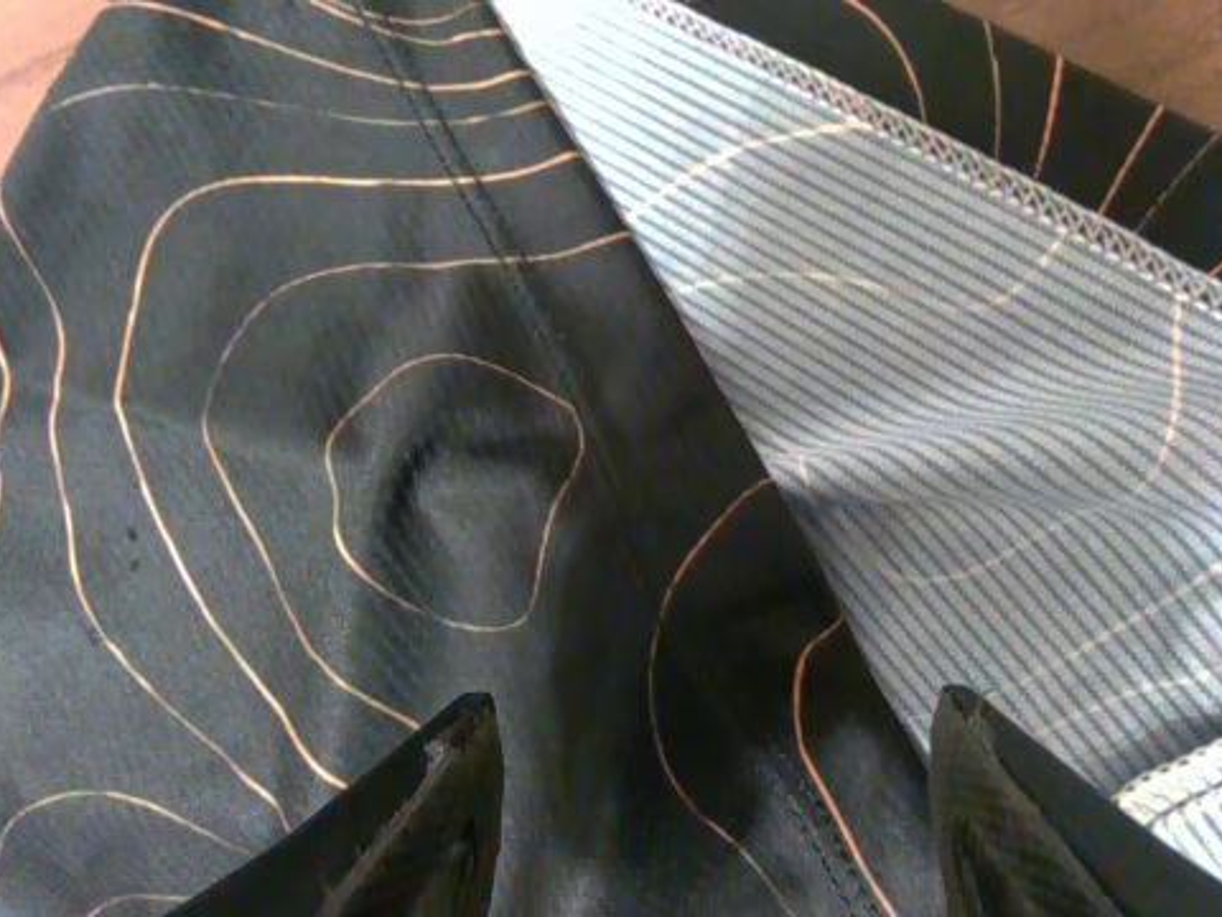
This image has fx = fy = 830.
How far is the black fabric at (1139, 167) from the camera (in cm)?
10.6
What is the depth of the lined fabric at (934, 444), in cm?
11.2
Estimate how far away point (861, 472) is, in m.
0.116
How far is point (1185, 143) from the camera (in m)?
0.106
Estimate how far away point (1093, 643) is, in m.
0.107
